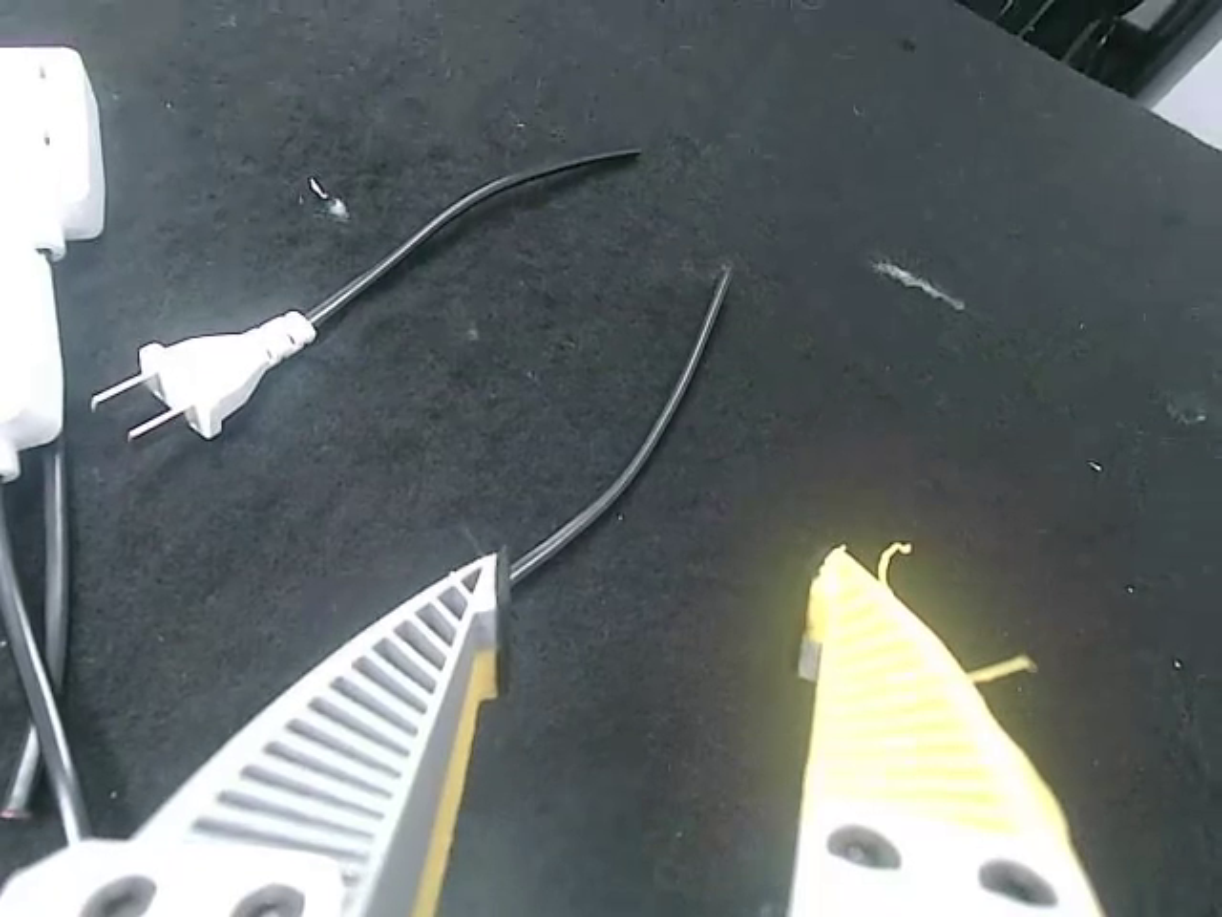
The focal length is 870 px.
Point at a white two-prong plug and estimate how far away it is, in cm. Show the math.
Location: (201, 377)
Endpoints: (179, 341), (241, 406)
Size in the image = √((241 - 179)² + (406 - 341)²) = 90 px
Physical size ≈ 2.0 cm
Depth = focal length × physical size / size in the image = 870 × 2.0 / 90 = 19.3 cm
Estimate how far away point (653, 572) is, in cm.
22.0
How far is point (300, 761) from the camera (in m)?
0.09
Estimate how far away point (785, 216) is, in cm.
29.5
